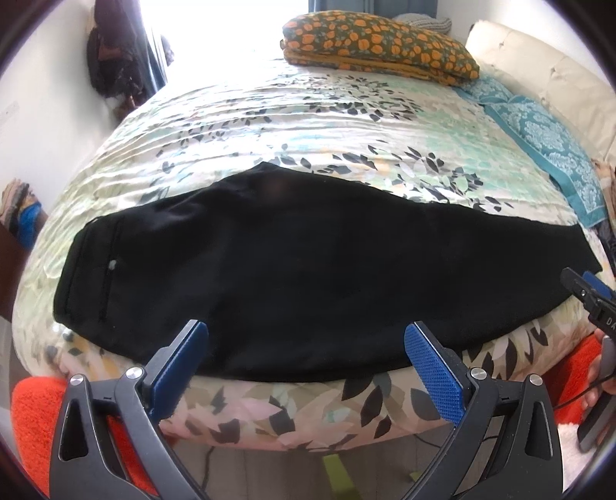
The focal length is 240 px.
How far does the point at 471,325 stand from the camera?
0.628 ft

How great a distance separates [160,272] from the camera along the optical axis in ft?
0.693

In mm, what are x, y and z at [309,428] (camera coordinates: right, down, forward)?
(3, 142, 156)

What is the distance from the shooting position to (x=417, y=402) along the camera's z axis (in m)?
0.164

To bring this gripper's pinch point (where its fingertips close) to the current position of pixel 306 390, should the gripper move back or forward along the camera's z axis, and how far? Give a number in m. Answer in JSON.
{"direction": "forward", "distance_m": 0.040}

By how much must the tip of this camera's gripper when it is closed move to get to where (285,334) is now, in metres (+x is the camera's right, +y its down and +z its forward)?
(-0.016, 0.033, 0.063)

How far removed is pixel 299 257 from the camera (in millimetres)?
235

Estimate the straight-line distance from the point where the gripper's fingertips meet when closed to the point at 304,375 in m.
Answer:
0.077

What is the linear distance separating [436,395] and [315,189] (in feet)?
0.807

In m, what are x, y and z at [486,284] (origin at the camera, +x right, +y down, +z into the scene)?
(0.214, 0.035, 0.219)

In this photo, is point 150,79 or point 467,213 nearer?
point 467,213

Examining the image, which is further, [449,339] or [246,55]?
[246,55]

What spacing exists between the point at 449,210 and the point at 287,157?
0.857ft

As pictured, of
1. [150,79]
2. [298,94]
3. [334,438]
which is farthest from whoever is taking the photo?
[150,79]

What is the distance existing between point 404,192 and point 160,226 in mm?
328

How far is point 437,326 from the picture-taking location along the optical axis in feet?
0.641

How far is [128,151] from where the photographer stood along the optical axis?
0.437 m

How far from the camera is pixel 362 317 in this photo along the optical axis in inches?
8.03

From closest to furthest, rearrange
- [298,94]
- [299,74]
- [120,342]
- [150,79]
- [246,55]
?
[120,342] → [298,94] → [299,74] → [246,55] → [150,79]

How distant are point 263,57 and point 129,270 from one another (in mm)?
1380

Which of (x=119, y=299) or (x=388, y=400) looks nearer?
(x=388, y=400)

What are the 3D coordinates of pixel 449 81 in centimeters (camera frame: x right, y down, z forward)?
(72.0, -86.7, 78.3)

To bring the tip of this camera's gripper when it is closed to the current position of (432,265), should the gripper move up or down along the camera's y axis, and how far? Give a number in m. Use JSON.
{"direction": "up", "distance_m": 0.022}

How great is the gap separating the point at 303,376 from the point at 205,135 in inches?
19.10

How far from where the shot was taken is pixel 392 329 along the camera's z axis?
0.197 metres

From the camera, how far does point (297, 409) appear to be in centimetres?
16.2

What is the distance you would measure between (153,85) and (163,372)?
113.07 inches
